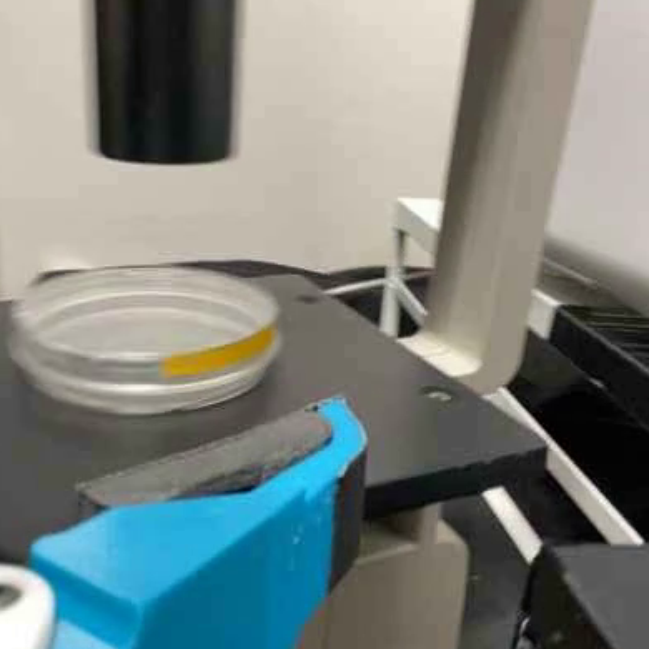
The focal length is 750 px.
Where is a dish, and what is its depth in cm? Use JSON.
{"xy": [147, 341], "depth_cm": 24.7}
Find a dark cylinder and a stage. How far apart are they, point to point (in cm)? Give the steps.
Dark cylinder: pixel (163, 49), depth ≈ 21.3 cm
Stage: pixel (418, 415), depth ≈ 25.2 cm
Difference across the image ≈ 13.6 cm
Depth difference = 25.2 - 21.3 = 3.9 cm
Total distance = sqrt(difference across the image^2 + depth difference^2) = sqrt(13.6^2 + 3.9^2) = 14.1 cm
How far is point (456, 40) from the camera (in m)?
0.957
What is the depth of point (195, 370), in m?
0.241
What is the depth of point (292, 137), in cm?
97.1
